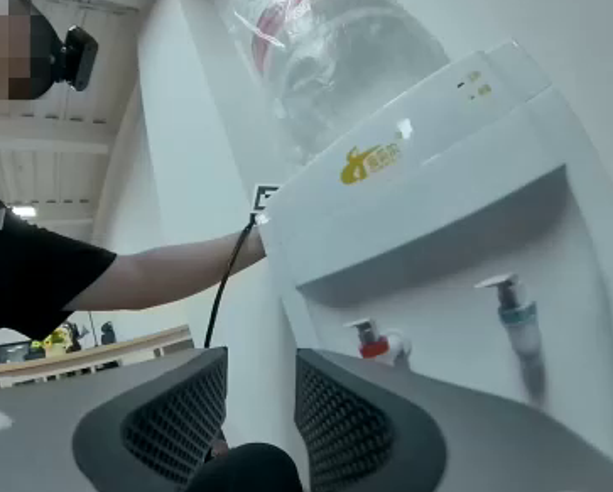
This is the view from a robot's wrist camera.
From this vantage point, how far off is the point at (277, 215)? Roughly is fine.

26 centimetres

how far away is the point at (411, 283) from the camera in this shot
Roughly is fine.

22 centimetres

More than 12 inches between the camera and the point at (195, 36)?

Yes

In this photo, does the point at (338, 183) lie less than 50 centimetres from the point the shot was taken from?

Yes

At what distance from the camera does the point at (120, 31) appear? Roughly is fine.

125 centimetres

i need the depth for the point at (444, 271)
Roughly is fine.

20 centimetres

